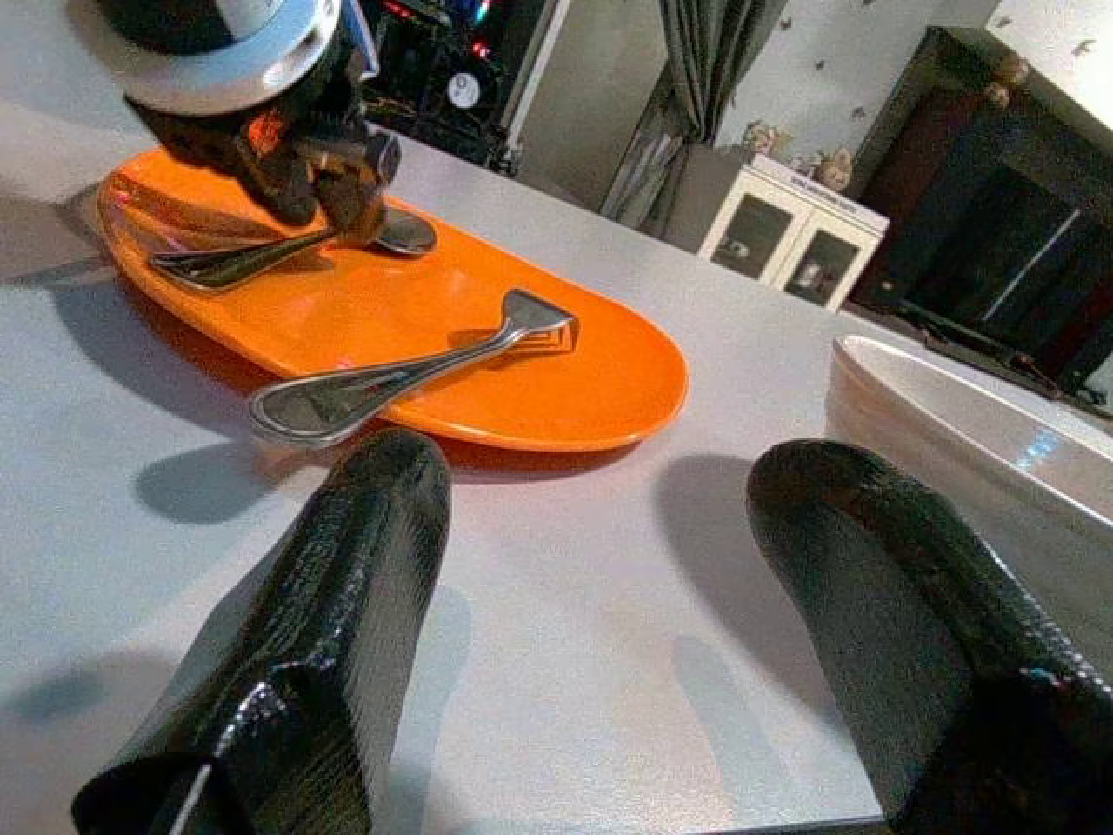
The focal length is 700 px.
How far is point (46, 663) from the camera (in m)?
0.099
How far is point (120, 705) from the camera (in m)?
0.098
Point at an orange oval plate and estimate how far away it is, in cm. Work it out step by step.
Pixel: (334, 308)
Edges: (99, 190), (665, 424)
Apparent span = sqrt((665 - 99)**2 + (424 - 190)**2) = 612 px
Real span ~ 19.7 cm
Distance from the camera = focal length * real span / apparent span = 700 * 19.7 / 612 = 22.5 cm
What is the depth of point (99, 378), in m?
0.162
